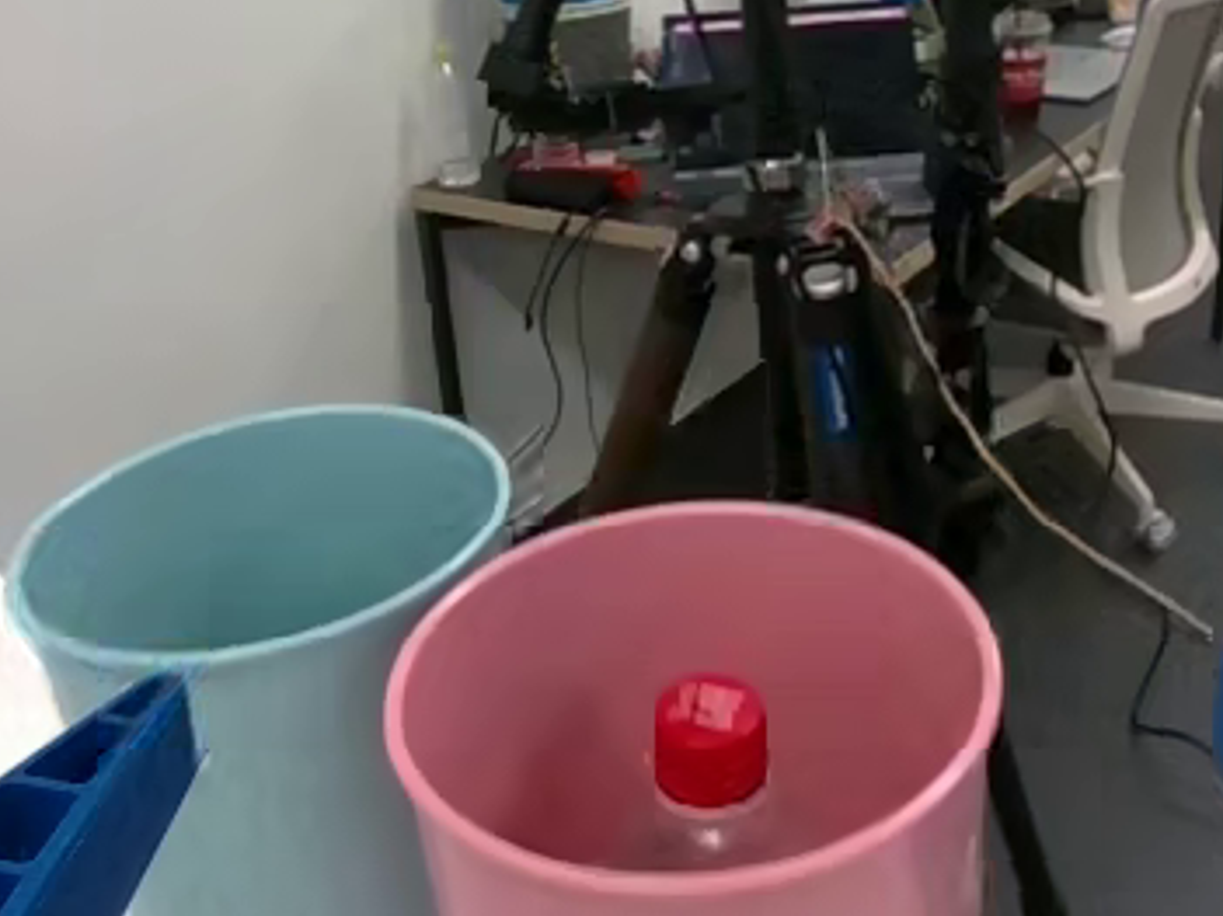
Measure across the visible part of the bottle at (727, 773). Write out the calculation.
Actual size ≈ 3.0 cm
Endpoints: (656, 773), (768, 773)
Apparent size = 768 − 656 = 112 px
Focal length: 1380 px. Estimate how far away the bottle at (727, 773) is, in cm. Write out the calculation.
Distance from the camera = focal length × actual size / apparent size = 1380 × 3.0 / 112 = 37.0 cm
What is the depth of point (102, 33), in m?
1.594
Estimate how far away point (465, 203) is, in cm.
197.5
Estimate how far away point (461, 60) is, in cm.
208.3
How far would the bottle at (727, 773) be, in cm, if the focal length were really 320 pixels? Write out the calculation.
Distance from the camera = focal length × actual size / apparent size = 320 × 3.0 / 112 = 8.6 cm
